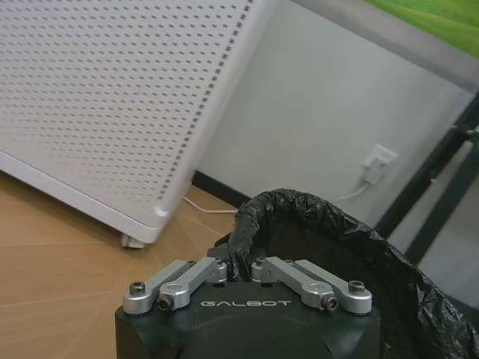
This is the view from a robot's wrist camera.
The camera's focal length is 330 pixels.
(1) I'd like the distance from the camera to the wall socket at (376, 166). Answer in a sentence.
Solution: I'd estimate 1.070 m.
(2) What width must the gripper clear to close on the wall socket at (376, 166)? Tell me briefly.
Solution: Best guess: 0.073 m.
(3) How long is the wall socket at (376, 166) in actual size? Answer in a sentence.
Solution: I make the wall socket at (376, 166) about 0.125 m.
